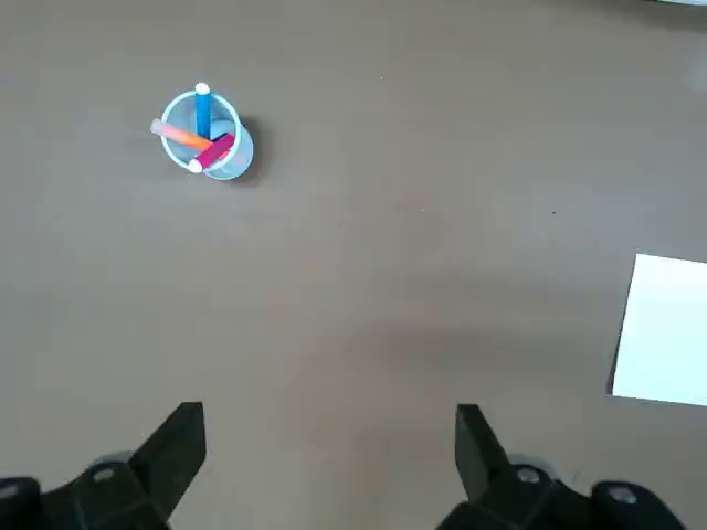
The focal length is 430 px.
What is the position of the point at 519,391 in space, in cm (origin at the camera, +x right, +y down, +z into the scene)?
(24.3, 17.8, 63.1)

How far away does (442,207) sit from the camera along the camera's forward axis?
59.9cm

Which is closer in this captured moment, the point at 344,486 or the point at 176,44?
the point at 176,44

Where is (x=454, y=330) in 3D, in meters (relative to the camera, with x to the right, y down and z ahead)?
(0.143, 0.086, 0.618)

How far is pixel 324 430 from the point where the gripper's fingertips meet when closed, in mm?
508

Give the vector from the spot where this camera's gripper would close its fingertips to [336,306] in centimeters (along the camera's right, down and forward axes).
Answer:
(-1.9, -0.1, 45.3)

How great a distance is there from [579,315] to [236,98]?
22.49 inches

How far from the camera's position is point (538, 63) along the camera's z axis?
0.582m

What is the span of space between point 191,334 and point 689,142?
0.754 metres

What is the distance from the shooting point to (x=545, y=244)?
609 millimetres

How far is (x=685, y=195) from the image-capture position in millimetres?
606

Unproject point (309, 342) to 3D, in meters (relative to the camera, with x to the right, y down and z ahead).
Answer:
(-0.065, 0.103, 0.614)

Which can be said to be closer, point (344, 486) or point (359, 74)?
point (359, 74)

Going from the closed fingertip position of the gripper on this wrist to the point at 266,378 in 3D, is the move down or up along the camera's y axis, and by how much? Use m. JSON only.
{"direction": "down", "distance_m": 0.104}

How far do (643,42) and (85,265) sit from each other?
82.9cm

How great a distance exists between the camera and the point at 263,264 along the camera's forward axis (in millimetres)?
600

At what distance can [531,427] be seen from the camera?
637 mm

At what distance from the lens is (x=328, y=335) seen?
0.614m

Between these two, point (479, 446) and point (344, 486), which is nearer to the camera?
point (479, 446)

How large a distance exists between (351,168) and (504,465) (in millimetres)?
524

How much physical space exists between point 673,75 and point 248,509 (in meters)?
0.871

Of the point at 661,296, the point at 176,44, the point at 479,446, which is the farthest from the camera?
the point at 661,296

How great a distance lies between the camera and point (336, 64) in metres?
0.575

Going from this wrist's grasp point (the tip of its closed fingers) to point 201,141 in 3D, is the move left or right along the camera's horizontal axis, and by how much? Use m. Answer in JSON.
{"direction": "left", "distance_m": 0.176}

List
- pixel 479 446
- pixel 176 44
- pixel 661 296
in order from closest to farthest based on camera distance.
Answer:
pixel 479 446 < pixel 176 44 < pixel 661 296

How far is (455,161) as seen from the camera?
0.593m

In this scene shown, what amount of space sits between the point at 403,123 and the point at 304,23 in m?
0.186
